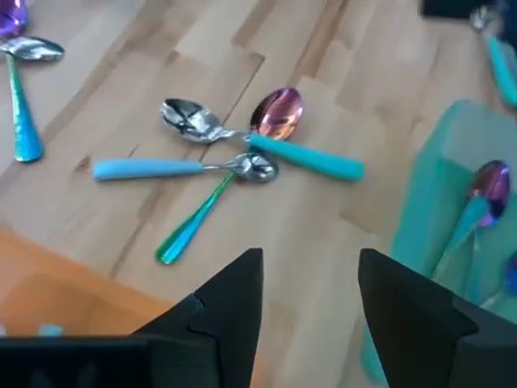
[request] Given the silver spoon at (253,168), is the purple spoon at (9,26) left or right of it in the image?
[reply] left
[request] To line up with the pale-blue handle at (336,166), should the gripper sidestep left or right?
[reply] right
[request] Which way along the image's horizontal axis does the pale-blue handle at (336,166) need to go to meet the thin teal handle at (29,143)? Reply with left or right.
[reply] left
[request] Moving the pale-blue handle at (336,166) toward the purple spoon at (9,26): up or down, as seen in the picture?
[reply] up
[request] If we drive the gripper forward 30 in, do the fingertips go past the point where they'd be even with the purple spoon at (9,26)? Answer yes or no.
[reply] yes
